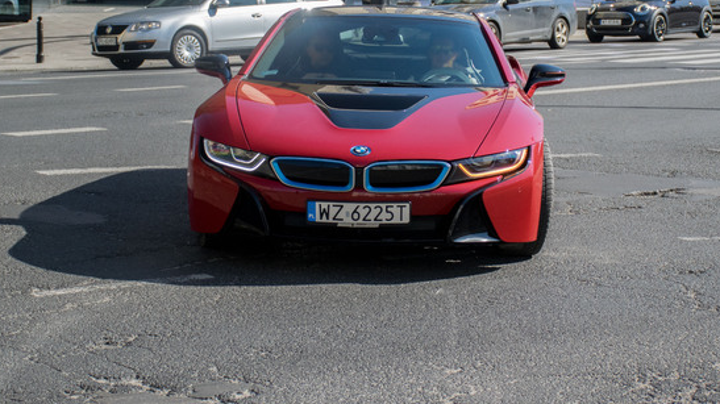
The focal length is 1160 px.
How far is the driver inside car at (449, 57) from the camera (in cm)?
699.6
